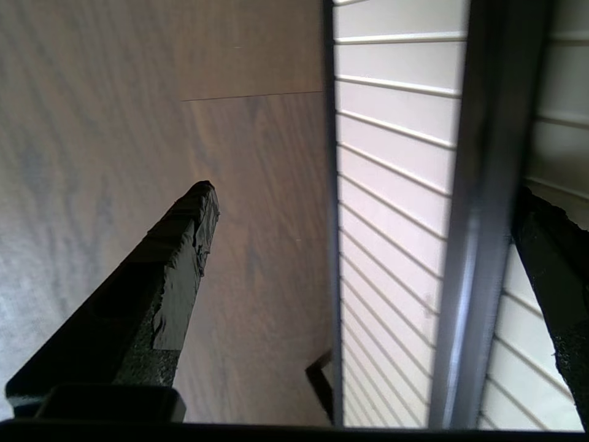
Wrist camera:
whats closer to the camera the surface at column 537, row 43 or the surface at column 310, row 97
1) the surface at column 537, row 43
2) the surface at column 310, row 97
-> 1
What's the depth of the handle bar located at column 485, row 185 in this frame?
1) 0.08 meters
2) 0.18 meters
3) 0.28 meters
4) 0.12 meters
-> 4
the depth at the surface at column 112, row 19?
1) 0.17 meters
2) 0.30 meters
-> 2
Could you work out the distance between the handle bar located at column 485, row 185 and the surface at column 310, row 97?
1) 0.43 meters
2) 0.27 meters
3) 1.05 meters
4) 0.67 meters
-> 2
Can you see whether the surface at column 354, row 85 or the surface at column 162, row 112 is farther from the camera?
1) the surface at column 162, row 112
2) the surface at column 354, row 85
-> 1
